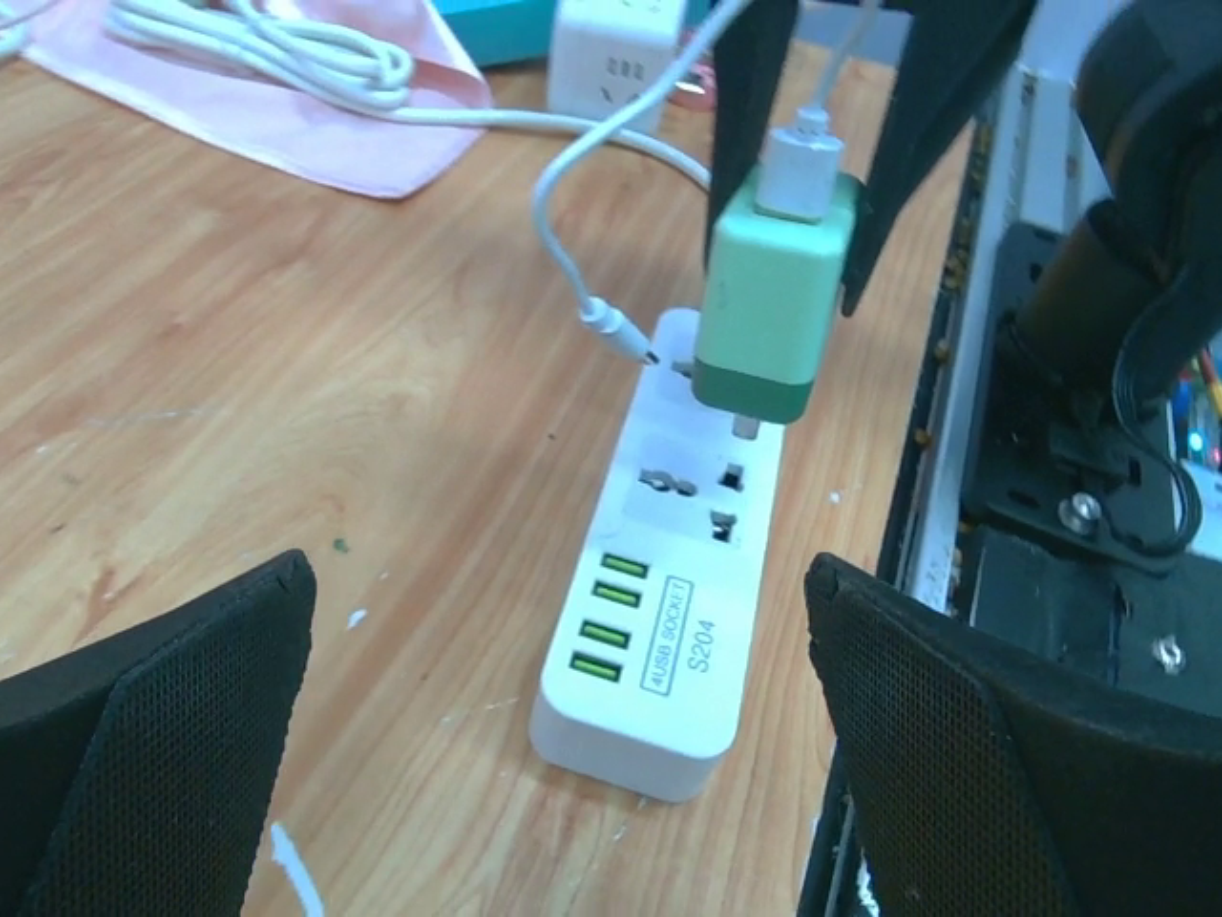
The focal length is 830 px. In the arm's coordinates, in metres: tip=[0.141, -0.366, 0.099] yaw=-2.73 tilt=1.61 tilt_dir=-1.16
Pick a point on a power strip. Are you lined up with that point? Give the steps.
Power strip: at (638, 702)
Going straight down, the gripper lands at: (523, 766)
Error right in the picture ~ 0.026 m
Error up in the picture ~ 0.004 m
Picture right, in the arm's axes = (cos(yaw), sin(yaw)) = (cos(-2.73), sin(-2.73)) = (-0.916, -0.400)
Picture up, in the arm's axes = (-sin(yaw), cos(yaw)) = (0.400, -0.916)
Move = error right * picture right + error up * picture up = 0.026 * (-0.916, -0.400) + 0.004 * (0.400, -0.916) = (-0.022, -0.014) m
Goal = tip + move = (0.141, -0.366) + (-0.022, -0.014) = (0.119, -0.380) m
Distance to move = sqrt((-0.022)**2 + (-0.014)**2) = 0.026 m
Lined up (within 0.02 m)? 0.026 >= 0.02, so no
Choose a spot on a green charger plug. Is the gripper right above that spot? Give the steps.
Green charger plug: at (768, 310)
Going straight down, the gripper lands at: (523, 766)
Error right in the picture ~ 0.040 m
Error up in the picture ~ 0.050 m
Picture right, in the arm's axes = (cos(yaw), sin(yaw)) = (cos(-2.73), sin(-2.73)) = (-0.916, -0.400)
Picture up, in the arm's axes = (-sin(yaw), cos(yaw)) = (0.400, -0.916)
Move = error right * picture right + error up * picture up = 0.040 * (-0.916, -0.400) + 0.050 * (0.400, -0.916) = (-0.017, -0.062) m
Goal = tip + move = (0.141, -0.366) + (-0.017, -0.062) = (0.124, -0.428) m
Distance to move = sqrt((-0.017)**2 + (-0.062)**2) = 0.064 m
Lined up (within 0.02 m)? 0.064 >= 0.02, so no
